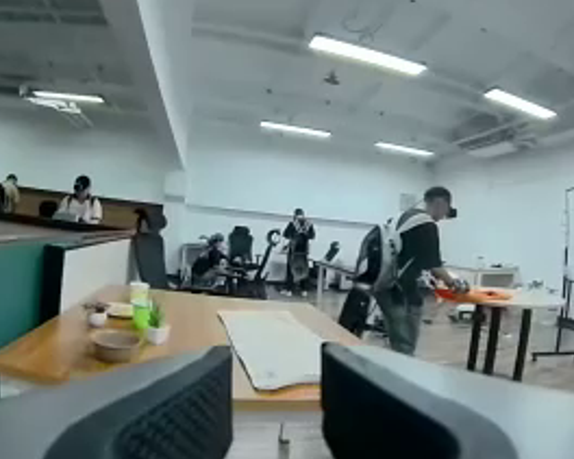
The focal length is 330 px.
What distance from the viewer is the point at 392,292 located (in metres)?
2.092

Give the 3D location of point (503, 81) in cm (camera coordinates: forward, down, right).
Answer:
(407.0, -211.8, 325.8)

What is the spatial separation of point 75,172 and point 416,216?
5350 mm

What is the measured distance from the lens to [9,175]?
456.7 cm

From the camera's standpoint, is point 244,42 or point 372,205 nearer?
point 244,42

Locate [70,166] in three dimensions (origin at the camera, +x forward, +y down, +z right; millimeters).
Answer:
(4882, -1009, -3706)

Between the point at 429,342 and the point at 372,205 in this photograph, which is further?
the point at 372,205

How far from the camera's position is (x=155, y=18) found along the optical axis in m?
1.719

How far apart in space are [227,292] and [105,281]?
177.8cm

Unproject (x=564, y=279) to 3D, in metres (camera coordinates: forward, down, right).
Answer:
(2.689, 0.557, 2.702)

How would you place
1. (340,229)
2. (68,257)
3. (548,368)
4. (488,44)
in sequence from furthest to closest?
(340,229)
(488,44)
(548,368)
(68,257)

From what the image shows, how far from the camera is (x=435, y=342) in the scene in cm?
348.8

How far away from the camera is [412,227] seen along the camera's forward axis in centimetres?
205.1

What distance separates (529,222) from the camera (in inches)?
188.57

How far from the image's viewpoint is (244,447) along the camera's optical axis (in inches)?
60.69

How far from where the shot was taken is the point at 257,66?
4.178 meters

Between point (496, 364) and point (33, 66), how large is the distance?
7.163m

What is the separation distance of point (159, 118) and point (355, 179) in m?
3.933

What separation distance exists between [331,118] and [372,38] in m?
2.124

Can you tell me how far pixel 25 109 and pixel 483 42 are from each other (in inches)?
284.93

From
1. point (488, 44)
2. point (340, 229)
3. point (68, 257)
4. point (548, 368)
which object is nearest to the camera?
point (68, 257)

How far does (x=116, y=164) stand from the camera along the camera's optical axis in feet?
16.733

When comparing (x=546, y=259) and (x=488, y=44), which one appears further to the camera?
(x=546, y=259)
